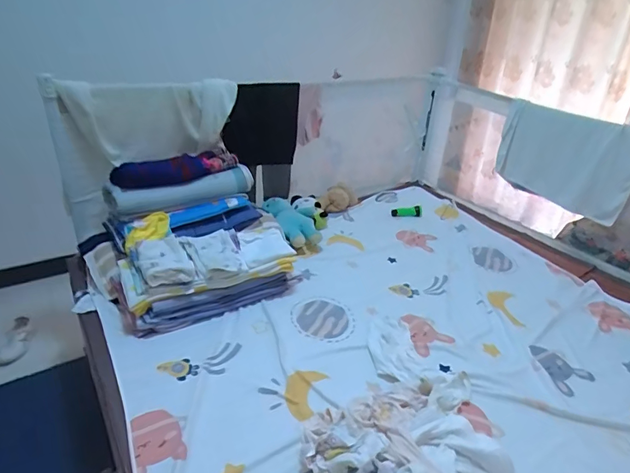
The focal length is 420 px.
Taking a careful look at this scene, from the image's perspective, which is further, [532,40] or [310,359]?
[532,40]

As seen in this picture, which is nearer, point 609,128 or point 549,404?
point 549,404

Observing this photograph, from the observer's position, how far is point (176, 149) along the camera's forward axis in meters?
1.724

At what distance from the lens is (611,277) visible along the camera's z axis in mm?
1567

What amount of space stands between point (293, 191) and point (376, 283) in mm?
1090

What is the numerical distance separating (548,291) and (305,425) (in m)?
1.047

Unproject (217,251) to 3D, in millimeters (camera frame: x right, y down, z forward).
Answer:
(-326, 51, 1445)

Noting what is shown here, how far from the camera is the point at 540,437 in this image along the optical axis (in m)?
1.002

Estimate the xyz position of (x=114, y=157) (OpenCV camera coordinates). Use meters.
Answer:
(-0.746, -0.294, 1.619)

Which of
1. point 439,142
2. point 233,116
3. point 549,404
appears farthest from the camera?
point 439,142

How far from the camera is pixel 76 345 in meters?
1.852

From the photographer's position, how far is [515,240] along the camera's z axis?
193.2 centimetres

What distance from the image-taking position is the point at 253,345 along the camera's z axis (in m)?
1.291

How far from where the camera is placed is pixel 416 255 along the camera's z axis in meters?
1.809

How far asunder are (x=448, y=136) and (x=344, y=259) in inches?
37.95

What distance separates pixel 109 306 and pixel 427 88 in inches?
67.21

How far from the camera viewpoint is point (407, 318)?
55.48 inches

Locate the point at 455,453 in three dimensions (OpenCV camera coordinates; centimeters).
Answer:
(30.4, 46.9, 89.1)

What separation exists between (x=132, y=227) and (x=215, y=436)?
0.743m

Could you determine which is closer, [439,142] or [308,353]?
[308,353]

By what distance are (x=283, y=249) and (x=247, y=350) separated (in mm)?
427

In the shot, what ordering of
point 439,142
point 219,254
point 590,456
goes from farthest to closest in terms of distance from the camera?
point 439,142, point 219,254, point 590,456

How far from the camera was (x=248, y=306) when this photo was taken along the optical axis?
144.3 centimetres
